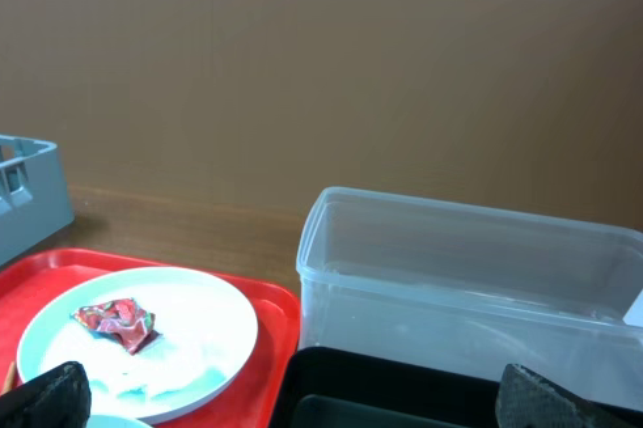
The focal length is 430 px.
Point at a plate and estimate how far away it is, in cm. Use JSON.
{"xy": [190, 361], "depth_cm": 34.5}
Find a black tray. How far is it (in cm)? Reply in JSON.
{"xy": [368, 410], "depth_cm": 31.8}
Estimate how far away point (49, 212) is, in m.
0.52
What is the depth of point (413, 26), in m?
0.51
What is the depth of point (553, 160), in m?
0.54
